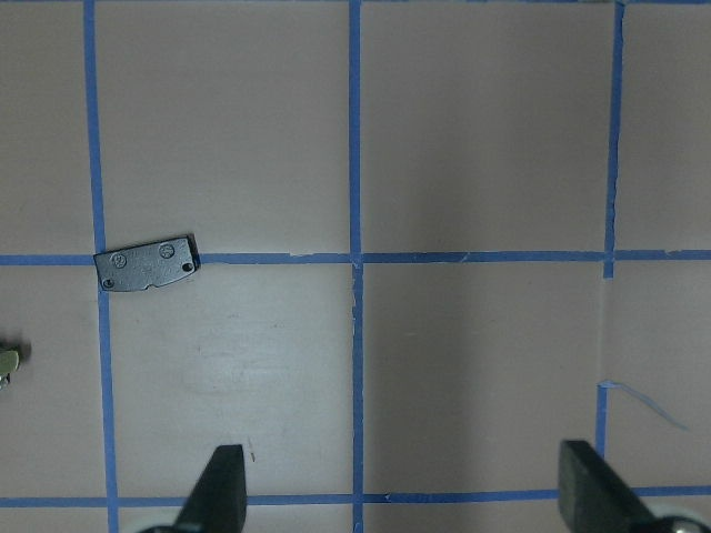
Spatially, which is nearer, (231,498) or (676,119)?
(231,498)

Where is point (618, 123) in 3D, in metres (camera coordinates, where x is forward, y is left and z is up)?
(0.483, -0.243, 0.134)

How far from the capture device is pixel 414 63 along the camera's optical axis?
0.474m

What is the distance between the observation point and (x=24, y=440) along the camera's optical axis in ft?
1.630

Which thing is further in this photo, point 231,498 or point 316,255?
point 316,255

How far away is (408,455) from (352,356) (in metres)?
0.114

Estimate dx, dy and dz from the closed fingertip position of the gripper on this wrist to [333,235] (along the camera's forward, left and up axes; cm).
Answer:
(32.5, 3.7, 8.7)

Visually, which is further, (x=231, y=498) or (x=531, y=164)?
(x=531, y=164)

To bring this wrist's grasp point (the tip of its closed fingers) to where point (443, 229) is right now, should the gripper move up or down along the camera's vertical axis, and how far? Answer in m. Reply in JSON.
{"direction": "up", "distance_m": 0.093}

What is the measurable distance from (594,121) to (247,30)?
1.093ft

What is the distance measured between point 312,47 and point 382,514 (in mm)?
455

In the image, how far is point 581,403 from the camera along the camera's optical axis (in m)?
0.506

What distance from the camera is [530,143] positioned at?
482mm

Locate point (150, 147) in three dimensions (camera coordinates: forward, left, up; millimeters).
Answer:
(475, 194, 110)

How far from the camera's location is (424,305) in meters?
0.494

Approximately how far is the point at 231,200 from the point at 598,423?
418 millimetres

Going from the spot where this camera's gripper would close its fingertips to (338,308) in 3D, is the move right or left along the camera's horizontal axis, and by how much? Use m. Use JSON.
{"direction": "left", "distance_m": 0.033}

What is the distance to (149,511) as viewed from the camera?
1.659ft

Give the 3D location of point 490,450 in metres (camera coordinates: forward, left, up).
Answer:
(0.508, -0.128, -0.183)

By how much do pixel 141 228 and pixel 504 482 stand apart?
0.431m

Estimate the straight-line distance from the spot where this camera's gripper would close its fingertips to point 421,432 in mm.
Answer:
363

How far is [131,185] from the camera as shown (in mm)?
477

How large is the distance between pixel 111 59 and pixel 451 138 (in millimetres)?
320

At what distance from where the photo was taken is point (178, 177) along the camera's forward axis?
0.478 meters

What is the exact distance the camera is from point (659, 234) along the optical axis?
0.493m
